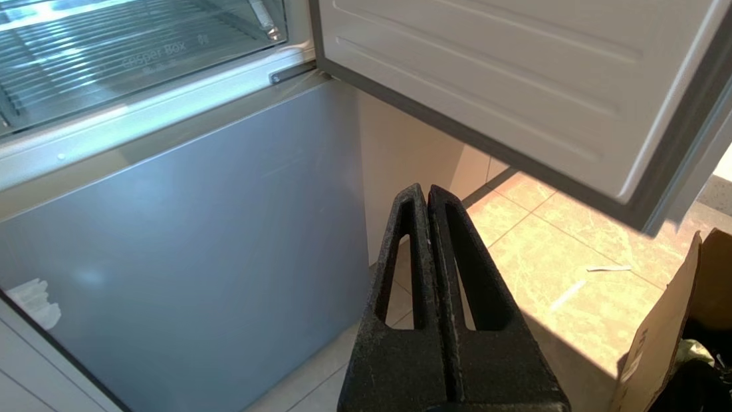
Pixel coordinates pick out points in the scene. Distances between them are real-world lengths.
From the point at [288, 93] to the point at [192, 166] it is 20.4cm.
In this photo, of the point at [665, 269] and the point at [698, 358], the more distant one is the point at [665, 269].
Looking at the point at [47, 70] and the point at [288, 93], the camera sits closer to the point at [47, 70].
